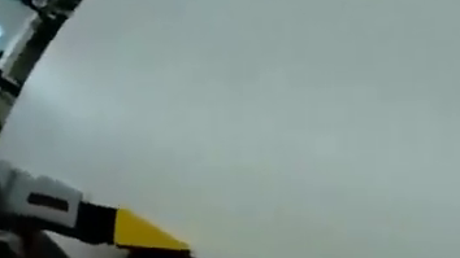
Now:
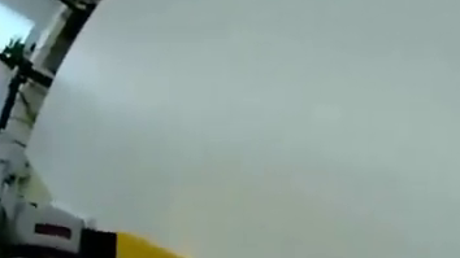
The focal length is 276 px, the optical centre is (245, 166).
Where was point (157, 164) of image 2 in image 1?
[135, 161]
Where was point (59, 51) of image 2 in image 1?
[28, 59]
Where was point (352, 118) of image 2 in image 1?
[318, 115]
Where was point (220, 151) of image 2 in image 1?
[197, 147]
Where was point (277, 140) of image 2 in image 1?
[251, 136]
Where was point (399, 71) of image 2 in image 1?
[359, 76]
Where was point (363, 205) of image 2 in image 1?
[330, 187]
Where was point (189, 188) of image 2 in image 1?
[166, 182]
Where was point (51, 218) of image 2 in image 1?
moved
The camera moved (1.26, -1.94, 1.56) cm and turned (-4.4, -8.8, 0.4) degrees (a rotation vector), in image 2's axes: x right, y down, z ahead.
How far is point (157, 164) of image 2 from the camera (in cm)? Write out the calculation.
In image 1: (135, 161)
Lens distortion: too large to triangulate
Depth ≈ 22.2 cm
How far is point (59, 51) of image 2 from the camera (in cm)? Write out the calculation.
In image 1: (28, 59)
Lens distortion: too large to triangulate
Depth ≈ 155.8 cm
